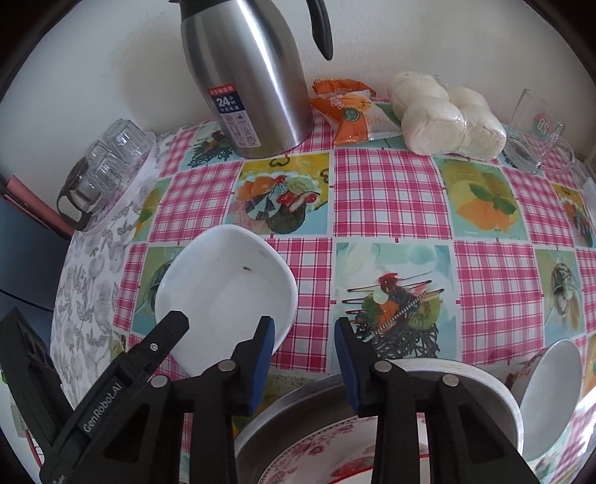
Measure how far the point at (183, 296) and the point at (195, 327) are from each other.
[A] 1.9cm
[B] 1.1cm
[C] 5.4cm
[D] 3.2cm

D

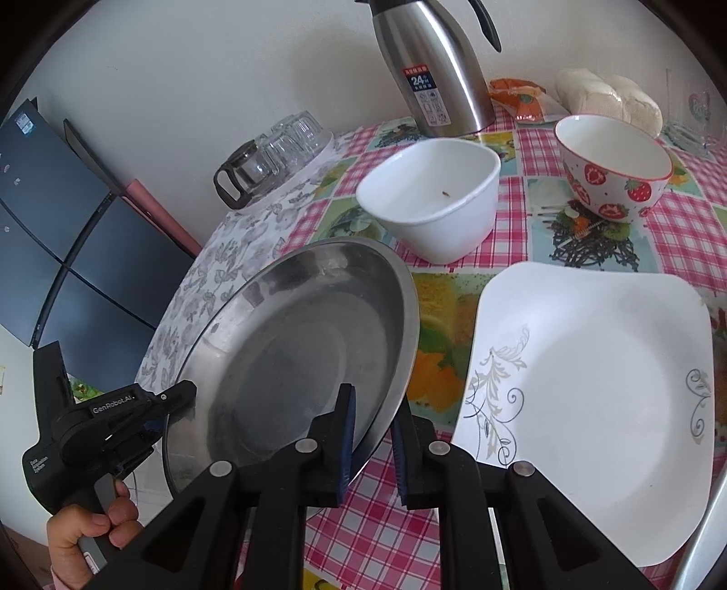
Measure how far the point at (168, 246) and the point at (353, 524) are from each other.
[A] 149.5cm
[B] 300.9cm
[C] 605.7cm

A

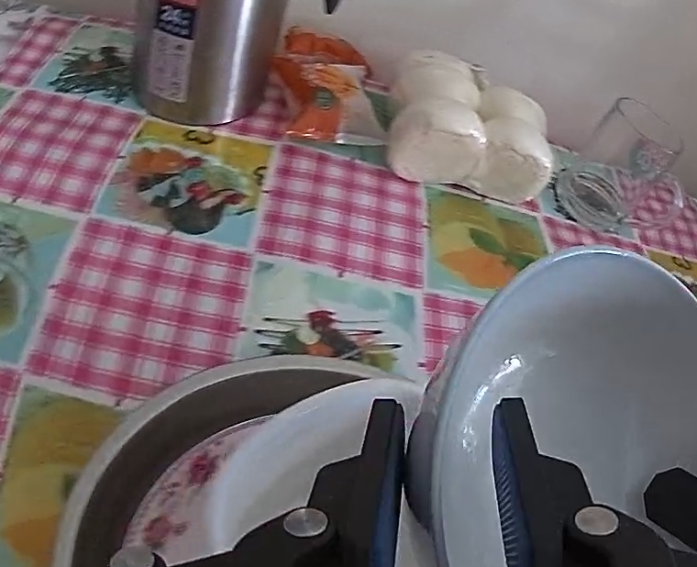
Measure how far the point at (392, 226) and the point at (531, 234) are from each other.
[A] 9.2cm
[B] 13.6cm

B

